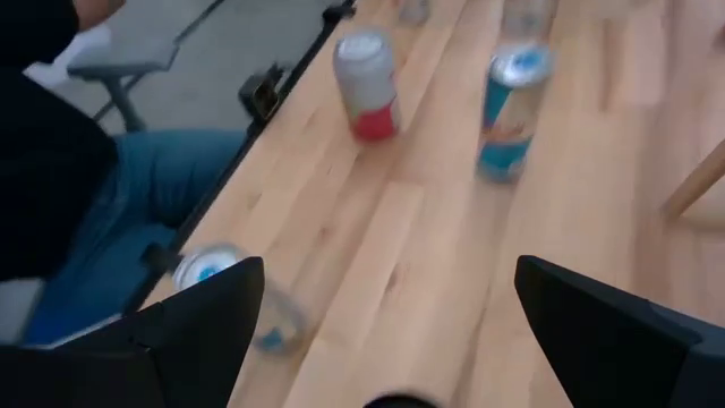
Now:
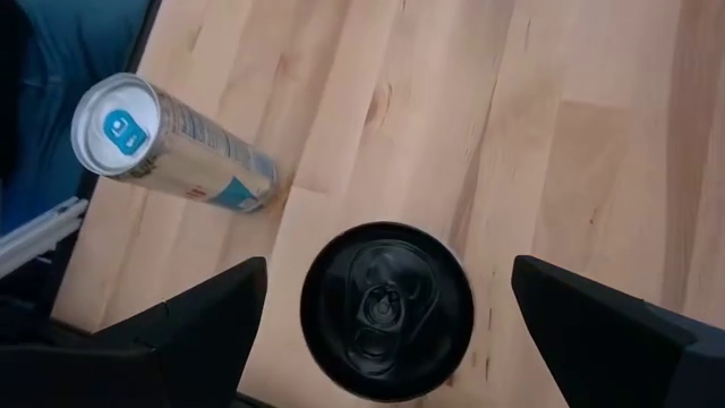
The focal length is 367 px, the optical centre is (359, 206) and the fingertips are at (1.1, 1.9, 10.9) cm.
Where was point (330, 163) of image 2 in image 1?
[351, 322]
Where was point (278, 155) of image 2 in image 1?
[307, 307]
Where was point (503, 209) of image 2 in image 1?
[497, 388]
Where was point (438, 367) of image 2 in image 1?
out of view
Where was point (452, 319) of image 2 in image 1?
out of view
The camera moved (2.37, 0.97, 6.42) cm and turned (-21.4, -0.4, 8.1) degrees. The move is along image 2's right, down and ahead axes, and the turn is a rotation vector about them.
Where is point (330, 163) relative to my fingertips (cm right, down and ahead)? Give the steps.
Same point in image 1: (351, 322)
Lens distortion: small
Corrected for the turn = (351, 322) rotated by (21.4, 0.4, -8.1) degrees = (360, 181)
Parallax in x = 360 − 330 = 30 px
Pixels from centre = 360 − 359 = 1 px
Depth = (focal length × move right − pixels from centre × move ahead) ÷ parallax = (367 × 2.37 − 1 × 6.42) ÷ 30 = (869.79 − 6.42) ÷ 30 = 863.37 ÷ 30 = 28.8 cm
Right of the camera = (x − centre x) × depth ÷ focal length = (330 − 359) × 28.8 ÷ 367 = -2.3 cm
Down from the camera = (y − centre y) × depth ÷ focal length = (163 − 206) × 28.8 ÷ 367 = -3.4 cm
Offset = (right, down, depth) − fingertips = (-2.3, -3.4, 28.8) − (1.1, 1.9, 10.9) = (-3.4, -5.3, 17.9) cm
Would closing now pinch that exact spot? no
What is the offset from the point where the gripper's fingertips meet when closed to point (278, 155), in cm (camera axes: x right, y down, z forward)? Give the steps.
Same point in image 1: (307, 307)
Lens distortion: small
Corrected for the turn = (307, 307) rotated by (21.4, 0.4, -8.1) degrees = (316, 174)
Parallax in x = 316 − 278 = 38 px
Pixels from centre = 316 − 359 = -43 px
Depth = (focal length × move right − pixels from centre × move ahead) ÷ parallax = (367 × 2.37 − (-43) × 6.42) ÷ 38 = (869.79 − (-276.06)) ÷ 38 = 1145.85 ÷ 38 = 30.2 cm
Right of the camera = (x − centre x) × depth ÷ focal length = (278 − 359) × 30.2 ÷ 367 = -6.7 cm
Down from the camera = (y − centre y) × depth ÷ focal length = (155 − 206) × 30.2 ÷ 367 = -4.2 cm
Offset = (right, down, depth) − fingertips = (-6.7, -4.2, 30.2) − (1.1, 1.9, 10.9) = (-7.8, -6.1, 19.3) cm
Would closing now pinch that exact spot? no
